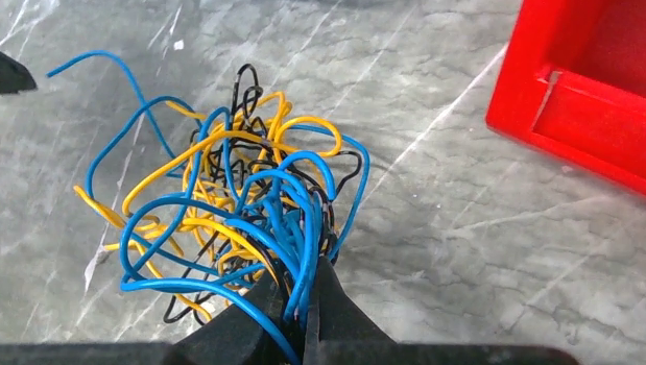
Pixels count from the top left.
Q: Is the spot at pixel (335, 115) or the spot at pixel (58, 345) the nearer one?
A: The spot at pixel (58, 345).
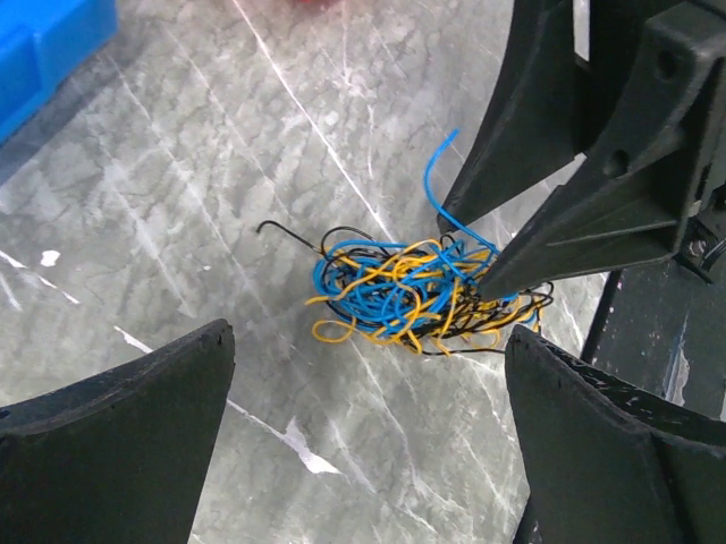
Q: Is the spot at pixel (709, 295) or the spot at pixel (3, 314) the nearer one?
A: The spot at pixel (3, 314).
